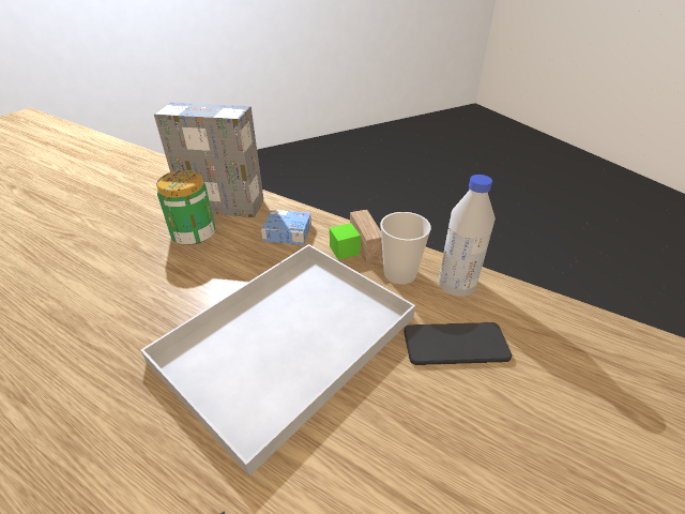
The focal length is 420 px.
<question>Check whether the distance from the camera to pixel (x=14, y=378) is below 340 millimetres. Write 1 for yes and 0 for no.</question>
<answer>0</answer>
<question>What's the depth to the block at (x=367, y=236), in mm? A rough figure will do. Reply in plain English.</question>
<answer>It's 727 millimetres away.</answer>
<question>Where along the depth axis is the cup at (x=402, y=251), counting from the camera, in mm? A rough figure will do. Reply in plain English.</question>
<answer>654 millimetres from the camera.</answer>
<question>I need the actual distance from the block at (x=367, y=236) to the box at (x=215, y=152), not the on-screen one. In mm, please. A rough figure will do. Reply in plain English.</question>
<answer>My estimate is 330 millimetres.</answer>
